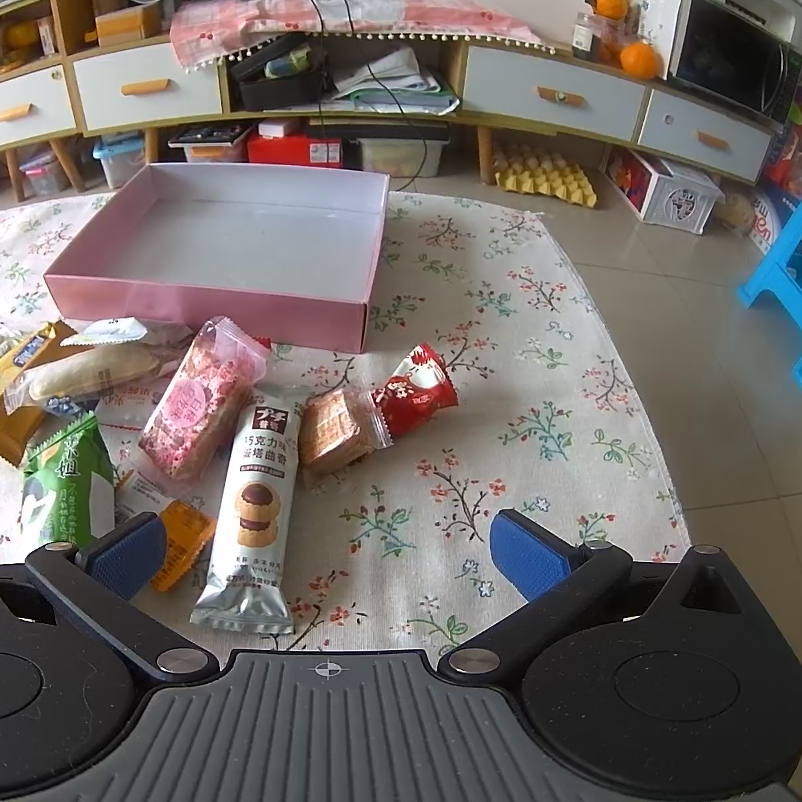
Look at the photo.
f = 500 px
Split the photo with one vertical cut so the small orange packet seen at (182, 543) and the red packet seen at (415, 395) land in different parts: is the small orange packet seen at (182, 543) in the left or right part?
left
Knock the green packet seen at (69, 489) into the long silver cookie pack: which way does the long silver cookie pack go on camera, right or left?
right
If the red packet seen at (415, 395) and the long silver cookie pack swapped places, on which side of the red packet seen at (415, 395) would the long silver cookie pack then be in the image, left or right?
right
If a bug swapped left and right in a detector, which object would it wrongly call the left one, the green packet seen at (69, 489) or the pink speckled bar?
the pink speckled bar
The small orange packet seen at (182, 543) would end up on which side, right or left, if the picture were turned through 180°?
right
